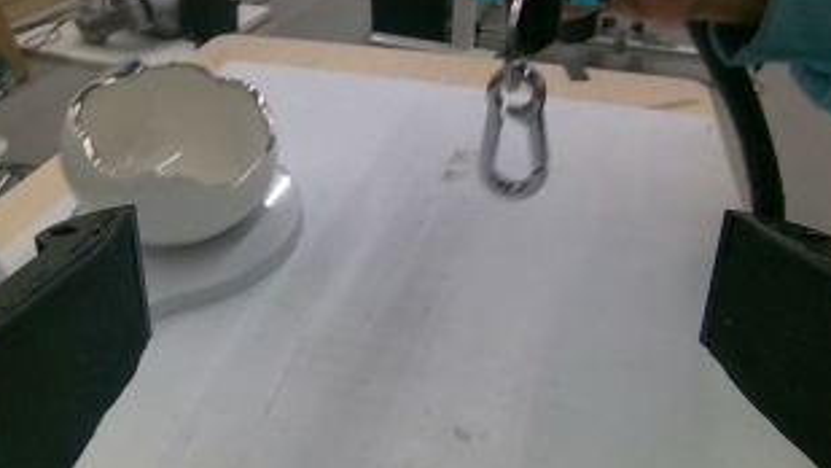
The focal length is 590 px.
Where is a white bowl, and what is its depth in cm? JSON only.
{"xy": [170, 151], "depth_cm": 42.7}
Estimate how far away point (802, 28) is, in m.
0.27
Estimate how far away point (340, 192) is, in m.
0.46
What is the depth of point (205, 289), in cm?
36.3
